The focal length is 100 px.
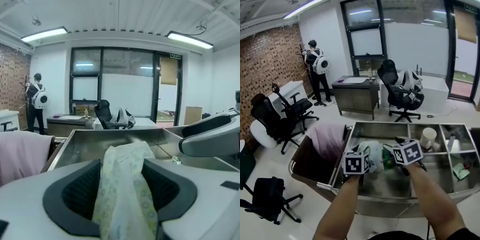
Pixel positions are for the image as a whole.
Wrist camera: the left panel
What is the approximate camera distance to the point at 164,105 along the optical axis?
120.43 inches

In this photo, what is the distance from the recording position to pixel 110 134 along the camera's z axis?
348mm

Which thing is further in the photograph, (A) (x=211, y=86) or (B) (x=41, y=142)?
(A) (x=211, y=86)

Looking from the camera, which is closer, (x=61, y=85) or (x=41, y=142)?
(x=41, y=142)

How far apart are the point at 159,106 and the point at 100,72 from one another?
2130 mm

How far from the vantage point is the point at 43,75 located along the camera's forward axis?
228.5cm

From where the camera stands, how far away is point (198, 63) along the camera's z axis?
2495mm

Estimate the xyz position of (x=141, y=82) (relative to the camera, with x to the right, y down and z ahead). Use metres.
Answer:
(0.674, -1.148, 2.841)

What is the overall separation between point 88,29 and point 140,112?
2847 mm

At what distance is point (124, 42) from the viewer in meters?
2.337

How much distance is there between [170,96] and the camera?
301.3 centimetres

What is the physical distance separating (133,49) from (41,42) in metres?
2.854

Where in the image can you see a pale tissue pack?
(123, 201)

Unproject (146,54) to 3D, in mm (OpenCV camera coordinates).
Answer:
(839, -2053, 2643)

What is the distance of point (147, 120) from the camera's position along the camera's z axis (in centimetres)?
263.0

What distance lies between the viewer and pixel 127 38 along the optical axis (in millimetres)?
2125

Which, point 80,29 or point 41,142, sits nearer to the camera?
point 41,142

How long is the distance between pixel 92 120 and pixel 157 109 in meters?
2.012
